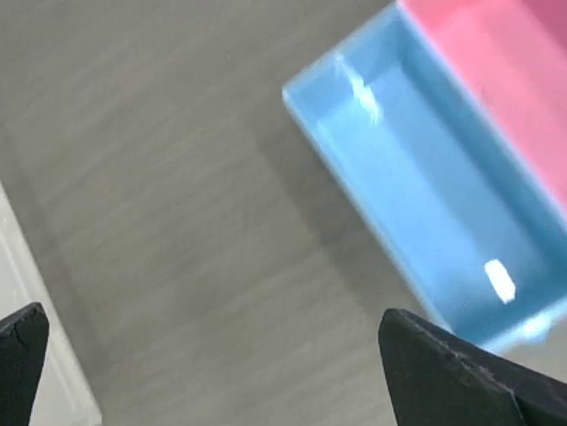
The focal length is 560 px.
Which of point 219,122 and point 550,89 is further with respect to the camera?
point 219,122

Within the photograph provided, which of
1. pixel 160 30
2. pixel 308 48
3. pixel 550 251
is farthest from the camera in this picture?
pixel 160 30

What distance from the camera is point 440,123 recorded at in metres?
0.35

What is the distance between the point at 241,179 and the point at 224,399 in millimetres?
146

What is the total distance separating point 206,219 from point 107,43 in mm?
159

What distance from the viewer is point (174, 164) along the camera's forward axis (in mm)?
387

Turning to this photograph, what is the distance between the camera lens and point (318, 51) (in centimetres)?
37.5

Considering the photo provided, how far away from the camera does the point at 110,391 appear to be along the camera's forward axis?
37.4 cm

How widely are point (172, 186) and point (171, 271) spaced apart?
5.9 centimetres

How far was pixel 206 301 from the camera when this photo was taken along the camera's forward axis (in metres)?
0.37

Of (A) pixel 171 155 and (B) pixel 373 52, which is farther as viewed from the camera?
(A) pixel 171 155

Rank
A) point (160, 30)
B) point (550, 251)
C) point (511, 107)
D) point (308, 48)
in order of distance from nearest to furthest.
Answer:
point (550, 251), point (511, 107), point (308, 48), point (160, 30)

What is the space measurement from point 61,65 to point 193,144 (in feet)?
0.43

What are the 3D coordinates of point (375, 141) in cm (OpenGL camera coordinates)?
(5.7, 4.4, -35.7)

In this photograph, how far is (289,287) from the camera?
357 millimetres

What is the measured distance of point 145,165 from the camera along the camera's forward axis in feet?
1.28

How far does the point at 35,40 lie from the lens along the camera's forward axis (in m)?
0.43

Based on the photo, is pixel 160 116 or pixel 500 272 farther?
pixel 160 116

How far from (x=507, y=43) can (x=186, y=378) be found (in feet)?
0.95

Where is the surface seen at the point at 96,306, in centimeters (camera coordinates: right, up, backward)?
(-13.5, -6.7, -38.5)

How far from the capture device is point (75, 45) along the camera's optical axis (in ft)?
1.38

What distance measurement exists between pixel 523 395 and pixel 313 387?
0.27 m

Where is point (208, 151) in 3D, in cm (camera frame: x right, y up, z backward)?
(-5.3, 4.2, -38.3)
